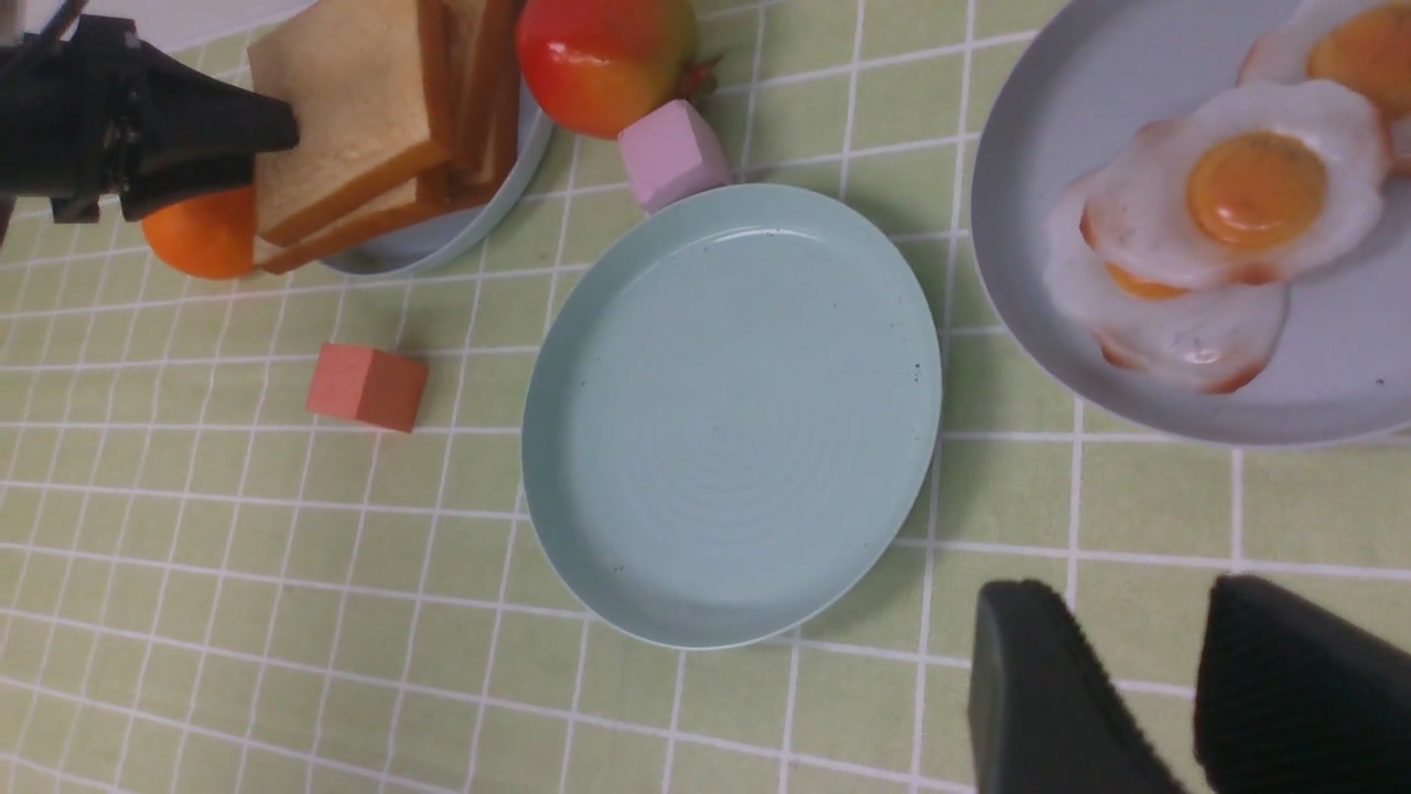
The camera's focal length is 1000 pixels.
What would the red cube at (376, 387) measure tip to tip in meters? 0.050
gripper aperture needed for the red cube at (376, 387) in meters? 0.035
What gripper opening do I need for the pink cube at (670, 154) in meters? 0.041
